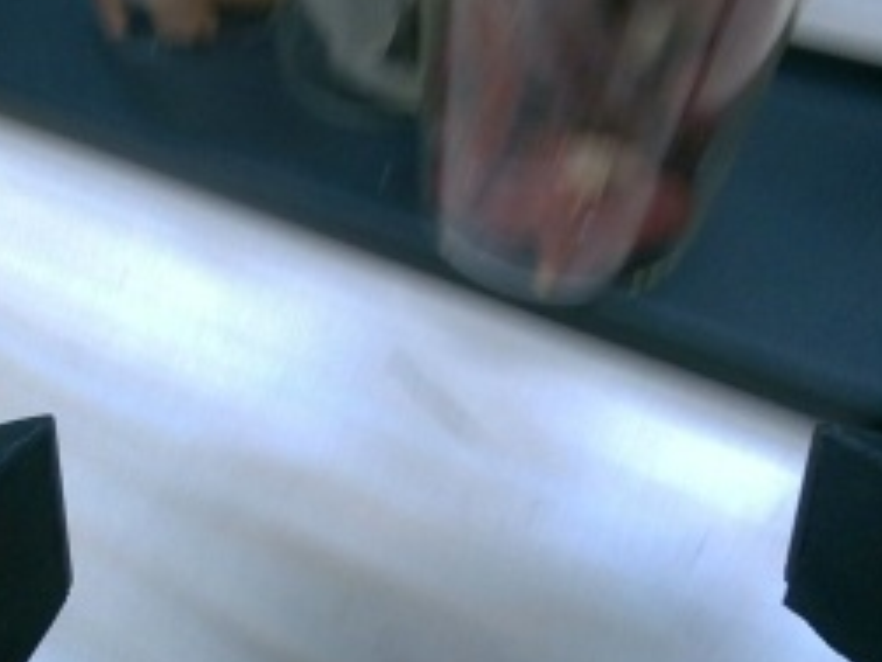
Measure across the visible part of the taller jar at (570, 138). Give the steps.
True size ≈ 5.5 cm
Opposite edges: (435, 138), (733, 138)
Apparent size = 733 - 435 = 298 px
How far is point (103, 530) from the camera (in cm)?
16.3
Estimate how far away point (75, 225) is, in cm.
20.9
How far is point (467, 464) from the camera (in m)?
0.165
